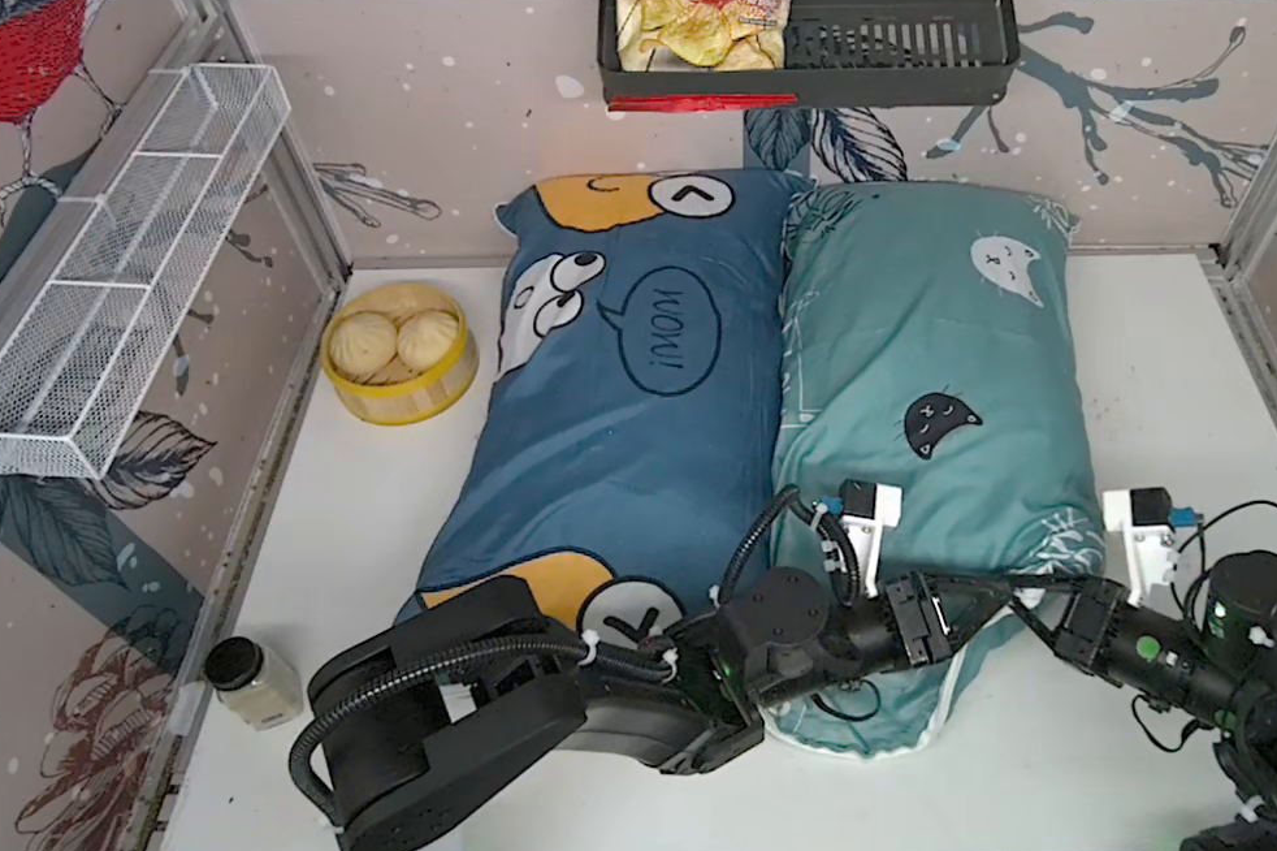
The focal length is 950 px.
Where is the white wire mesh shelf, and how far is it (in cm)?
(39, 406), 70.6 cm
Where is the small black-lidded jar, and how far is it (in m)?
(237, 660), 0.798 m
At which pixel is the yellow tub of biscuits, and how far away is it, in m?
(395, 354), 1.086 m
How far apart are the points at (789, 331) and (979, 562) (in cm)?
33.6
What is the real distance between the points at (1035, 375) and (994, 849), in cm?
41.9
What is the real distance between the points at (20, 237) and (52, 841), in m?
0.489
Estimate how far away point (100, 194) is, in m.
0.788
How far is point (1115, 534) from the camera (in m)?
0.712
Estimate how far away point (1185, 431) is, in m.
1.065
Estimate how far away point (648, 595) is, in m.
0.837
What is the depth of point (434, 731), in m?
0.472
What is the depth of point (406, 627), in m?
0.499
